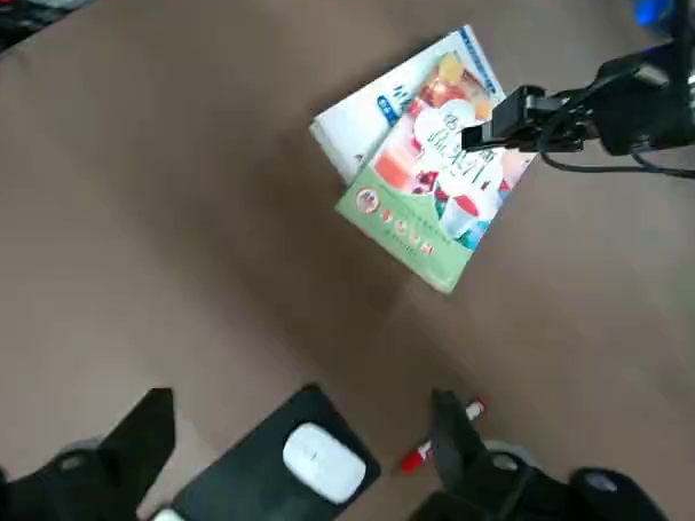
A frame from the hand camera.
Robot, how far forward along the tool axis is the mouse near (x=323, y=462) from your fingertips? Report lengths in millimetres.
Roughly 339 millimetres.
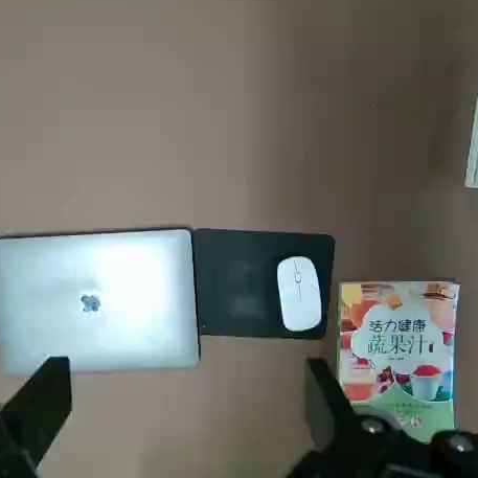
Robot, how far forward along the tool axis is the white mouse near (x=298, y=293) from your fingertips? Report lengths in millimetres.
Roughly 419 millimetres.
